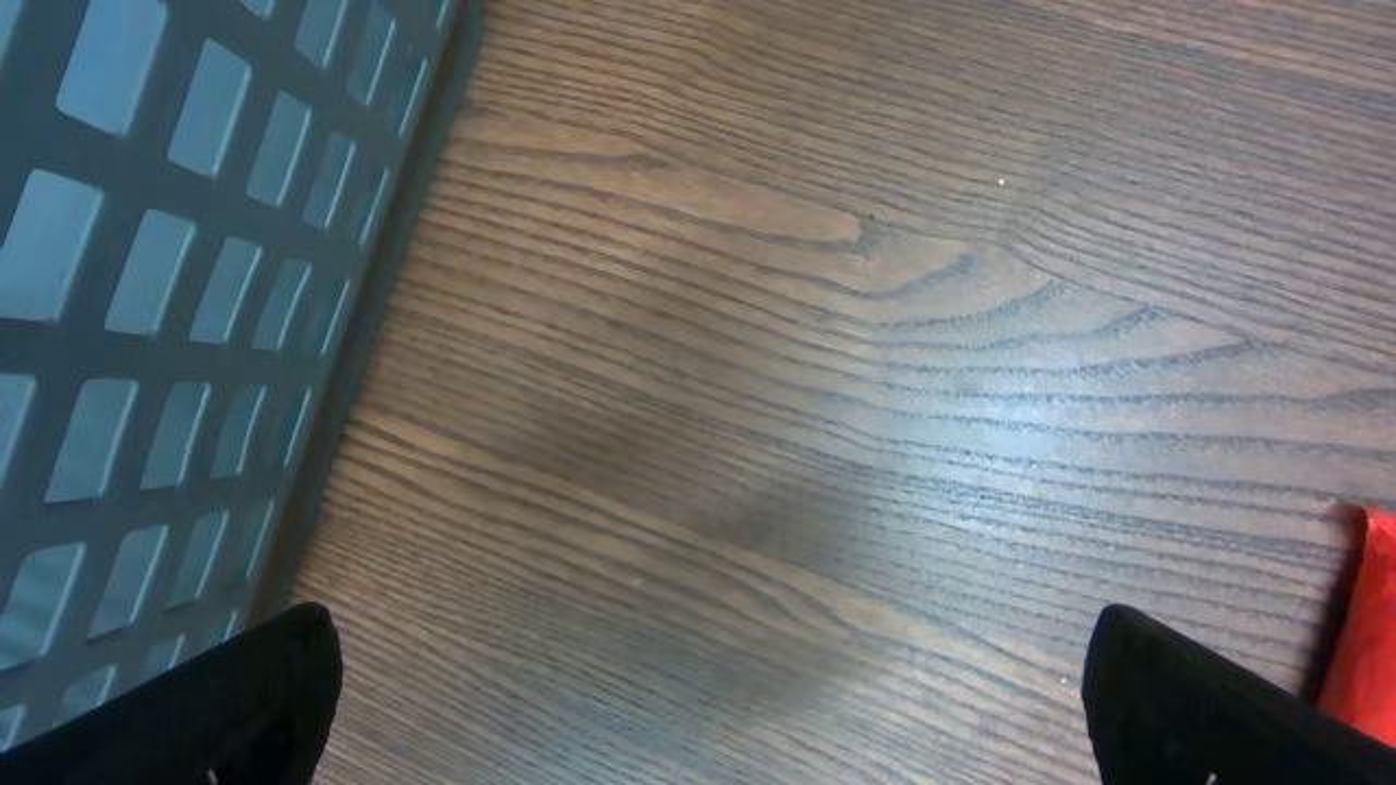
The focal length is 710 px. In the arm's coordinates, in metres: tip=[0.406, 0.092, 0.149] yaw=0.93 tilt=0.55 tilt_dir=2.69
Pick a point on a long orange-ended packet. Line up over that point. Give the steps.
Long orange-ended packet: at (1360, 683)
Where the gripper would land: (746, 526)
Gap right in the picture: about 0.189 m
Gap up in the picture: about -0.043 m
Picture right, in the arm's axes = (cos(yaw), sin(yaw)) = (cos(0.93), sin(0.93)) = (0.598, 0.802)
Picture up, in the arm's axes = (-sin(yaw), cos(yaw)) = (-0.802, 0.598)
Move = gap right * picture right + gap up * picture up = 0.189 * (0.598, 0.802) + (-0.043) * (-0.802, 0.598) = (0.148, 0.126) m
Goal = tip + move = (0.406, 0.092) + (0.148, 0.126) = (0.554, 0.218) m
Length of the move = sqrt(0.148^2 + 0.126^2) = 0.194 m
Lined up already (within 0.02 m)? 0.194 >= 0.02, so no
